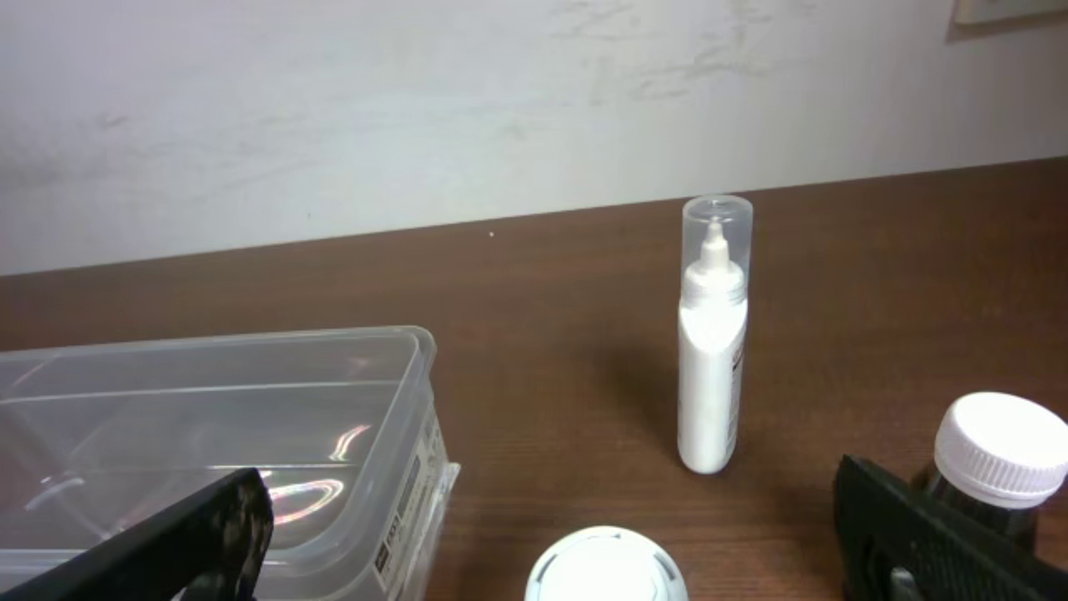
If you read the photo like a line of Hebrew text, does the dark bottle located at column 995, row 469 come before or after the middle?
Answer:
before
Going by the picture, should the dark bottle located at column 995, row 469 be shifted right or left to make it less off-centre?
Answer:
left
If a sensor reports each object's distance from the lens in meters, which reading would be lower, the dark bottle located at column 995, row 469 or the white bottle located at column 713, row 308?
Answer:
the dark bottle
